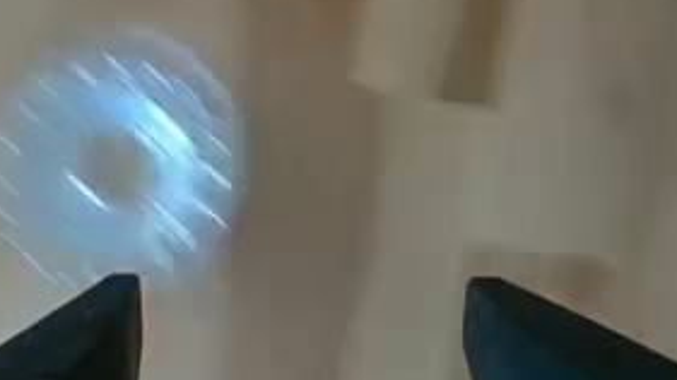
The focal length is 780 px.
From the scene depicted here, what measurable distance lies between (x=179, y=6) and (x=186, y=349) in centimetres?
9.8

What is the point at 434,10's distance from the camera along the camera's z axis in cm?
23.4

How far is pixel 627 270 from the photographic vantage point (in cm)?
25.8

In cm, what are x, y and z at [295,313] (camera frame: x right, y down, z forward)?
(-1.3, 3.7, 23.1)

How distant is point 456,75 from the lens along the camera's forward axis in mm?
238

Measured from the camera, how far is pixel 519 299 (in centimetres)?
10.1

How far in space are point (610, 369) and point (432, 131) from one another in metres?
0.160

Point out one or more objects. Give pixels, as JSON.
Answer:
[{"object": "glass holder", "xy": [112, 155]}]

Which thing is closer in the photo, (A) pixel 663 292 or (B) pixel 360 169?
(B) pixel 360 169

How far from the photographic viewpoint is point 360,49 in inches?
9.03

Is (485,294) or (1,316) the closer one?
(485,294)

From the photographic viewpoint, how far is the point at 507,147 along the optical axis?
244 millimetres

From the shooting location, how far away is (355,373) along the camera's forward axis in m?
0.237

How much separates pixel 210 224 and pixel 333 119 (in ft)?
0.154

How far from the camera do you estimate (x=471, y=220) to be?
243mm

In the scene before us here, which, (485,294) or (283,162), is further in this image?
(283,162)

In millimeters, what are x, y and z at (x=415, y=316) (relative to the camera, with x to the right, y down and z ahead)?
(22, 38, 241)

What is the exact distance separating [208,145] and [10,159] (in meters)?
0.055
